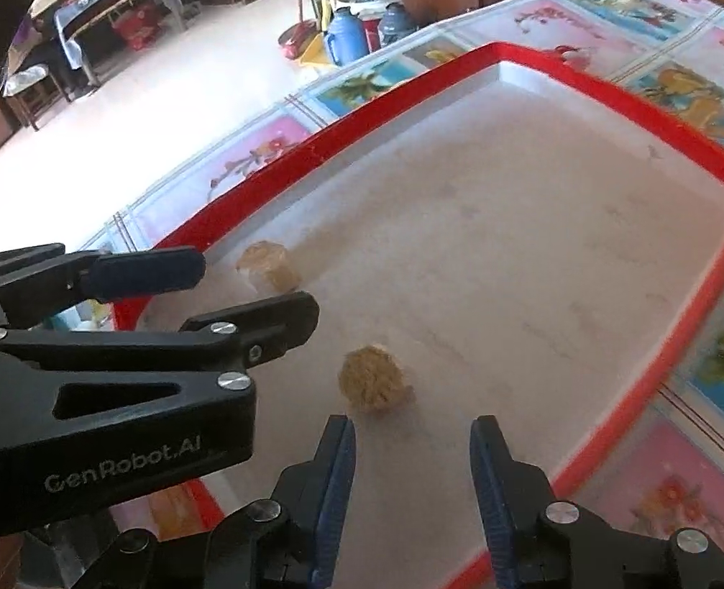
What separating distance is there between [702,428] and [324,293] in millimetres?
177

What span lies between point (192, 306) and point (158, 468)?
157 mm

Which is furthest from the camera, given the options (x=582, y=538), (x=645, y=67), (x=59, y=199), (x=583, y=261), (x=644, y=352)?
(x=59, y=199)

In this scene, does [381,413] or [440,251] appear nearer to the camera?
[381,413]

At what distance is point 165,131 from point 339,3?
3.340 ft

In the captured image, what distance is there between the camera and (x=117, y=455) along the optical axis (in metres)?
0.06

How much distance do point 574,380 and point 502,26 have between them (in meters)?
0.32

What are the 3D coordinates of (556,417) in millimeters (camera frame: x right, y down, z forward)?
(72, 46, 151)

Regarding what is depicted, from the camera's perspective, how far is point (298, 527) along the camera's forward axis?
74mm

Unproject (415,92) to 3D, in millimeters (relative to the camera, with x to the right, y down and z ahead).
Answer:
(31, -125, 253)

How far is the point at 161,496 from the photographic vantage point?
6.52 inches

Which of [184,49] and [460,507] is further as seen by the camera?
[184,49]

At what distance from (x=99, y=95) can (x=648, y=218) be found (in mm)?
3484

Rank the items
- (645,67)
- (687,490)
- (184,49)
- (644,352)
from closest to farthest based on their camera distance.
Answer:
1. (687,490)
2. (644,352)
3. (645,67)
4. (184,49)

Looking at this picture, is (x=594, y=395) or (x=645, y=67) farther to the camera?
(x=645, y=67)

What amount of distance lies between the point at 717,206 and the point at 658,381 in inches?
5.48

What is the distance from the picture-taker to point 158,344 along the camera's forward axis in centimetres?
9.4

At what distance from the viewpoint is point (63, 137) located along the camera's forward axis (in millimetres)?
2335

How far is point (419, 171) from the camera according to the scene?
0.24 metres

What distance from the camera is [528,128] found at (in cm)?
24.3

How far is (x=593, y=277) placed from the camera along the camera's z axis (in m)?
0.18

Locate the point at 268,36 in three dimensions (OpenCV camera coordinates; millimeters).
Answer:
(-601, -1565, 2327)

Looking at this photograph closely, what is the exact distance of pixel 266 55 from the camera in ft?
7.05
